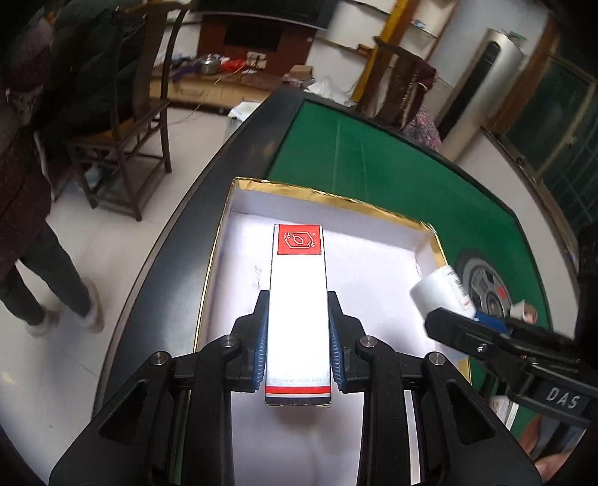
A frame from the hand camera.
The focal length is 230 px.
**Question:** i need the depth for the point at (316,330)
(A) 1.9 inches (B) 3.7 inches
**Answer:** (B)

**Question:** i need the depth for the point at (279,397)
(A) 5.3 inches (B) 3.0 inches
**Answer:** (B)

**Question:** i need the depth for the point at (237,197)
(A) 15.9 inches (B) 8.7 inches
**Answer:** (B)

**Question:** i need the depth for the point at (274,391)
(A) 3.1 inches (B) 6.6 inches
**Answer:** (A)

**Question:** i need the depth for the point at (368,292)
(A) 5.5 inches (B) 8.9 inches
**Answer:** (B)

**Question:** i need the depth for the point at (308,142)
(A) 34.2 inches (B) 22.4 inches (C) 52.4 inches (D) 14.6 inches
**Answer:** (D)

